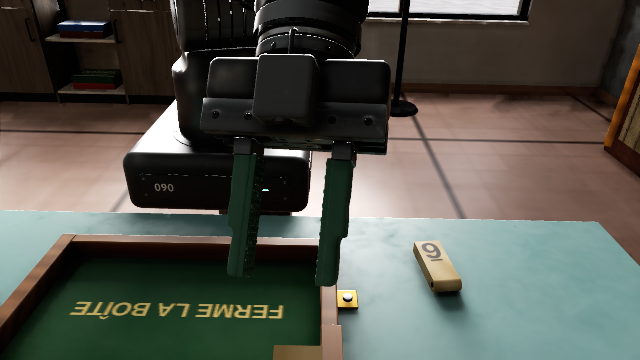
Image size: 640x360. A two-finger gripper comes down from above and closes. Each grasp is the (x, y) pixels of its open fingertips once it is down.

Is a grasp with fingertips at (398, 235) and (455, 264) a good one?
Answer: No

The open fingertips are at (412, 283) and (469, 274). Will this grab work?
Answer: Yes

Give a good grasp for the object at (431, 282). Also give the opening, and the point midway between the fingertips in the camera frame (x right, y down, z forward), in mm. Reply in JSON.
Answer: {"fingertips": [[412, 270], [459, 267]], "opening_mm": 53, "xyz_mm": [126, 96, 482]}

